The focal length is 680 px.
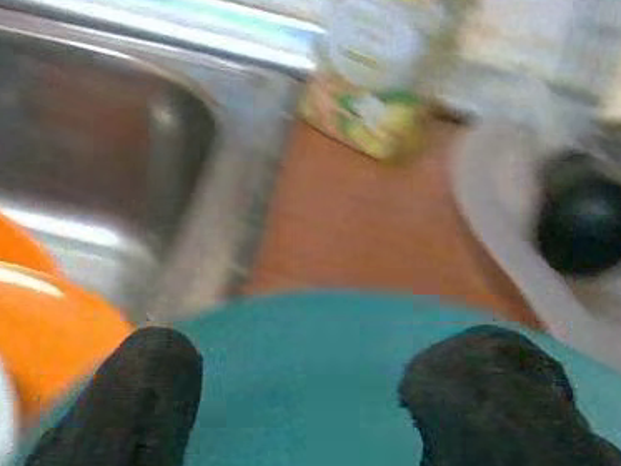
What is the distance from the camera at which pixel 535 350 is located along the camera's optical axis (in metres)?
0.096

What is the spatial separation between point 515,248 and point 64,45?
32.4 centimetres

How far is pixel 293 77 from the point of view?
0.484 metres

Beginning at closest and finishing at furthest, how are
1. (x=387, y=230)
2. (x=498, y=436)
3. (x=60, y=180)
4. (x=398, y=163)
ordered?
(x=498, y=436)
(x=387, y=230)
(x=398, y=163)
(x=60, y=180)

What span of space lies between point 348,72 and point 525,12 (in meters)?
0.166

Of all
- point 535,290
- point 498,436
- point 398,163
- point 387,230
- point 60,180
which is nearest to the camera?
point 498,436

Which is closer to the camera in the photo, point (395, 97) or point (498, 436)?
point (498, 436)

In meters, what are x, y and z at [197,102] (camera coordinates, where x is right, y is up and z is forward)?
(-0.073, 0.082, 0.425)

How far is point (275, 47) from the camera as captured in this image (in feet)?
1.608

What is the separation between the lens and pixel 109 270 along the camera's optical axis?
1.545 ft

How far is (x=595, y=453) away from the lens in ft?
0.231

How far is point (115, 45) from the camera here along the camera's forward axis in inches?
18.07

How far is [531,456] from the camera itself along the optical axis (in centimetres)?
7.0

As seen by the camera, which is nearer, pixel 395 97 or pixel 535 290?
pixel 535 290

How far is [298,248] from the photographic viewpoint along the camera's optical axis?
12.68 inches

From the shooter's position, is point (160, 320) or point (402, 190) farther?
point (402, 190)

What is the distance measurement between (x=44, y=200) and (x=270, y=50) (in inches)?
7.92

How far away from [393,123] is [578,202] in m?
0.133

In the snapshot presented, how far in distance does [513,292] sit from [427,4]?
15.9 centimetres

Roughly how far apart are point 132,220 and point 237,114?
124 millimetres

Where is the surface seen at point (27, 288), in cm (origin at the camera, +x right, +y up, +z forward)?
(-17.6, -3.4, 39.7)

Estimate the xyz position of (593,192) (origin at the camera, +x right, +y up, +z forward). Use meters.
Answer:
(0.121, 0.017, 0.301)

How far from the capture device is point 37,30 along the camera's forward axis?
45.5cm
